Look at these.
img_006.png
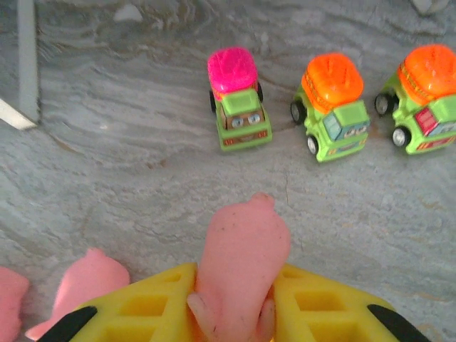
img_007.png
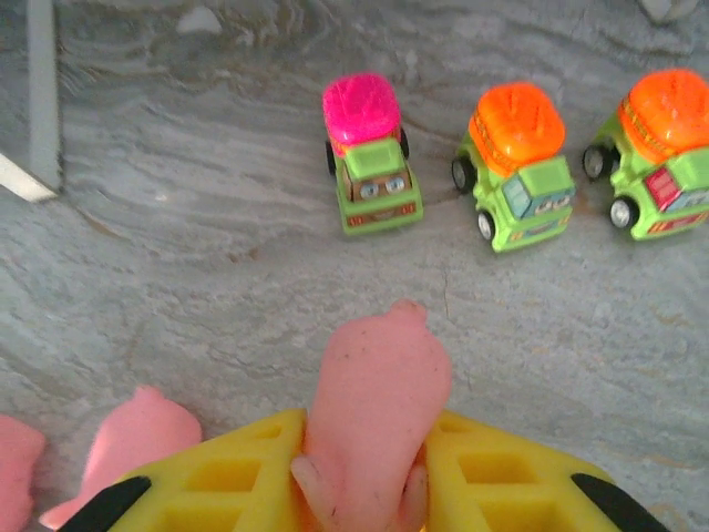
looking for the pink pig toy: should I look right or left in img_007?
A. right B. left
B

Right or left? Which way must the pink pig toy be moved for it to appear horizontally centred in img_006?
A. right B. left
A

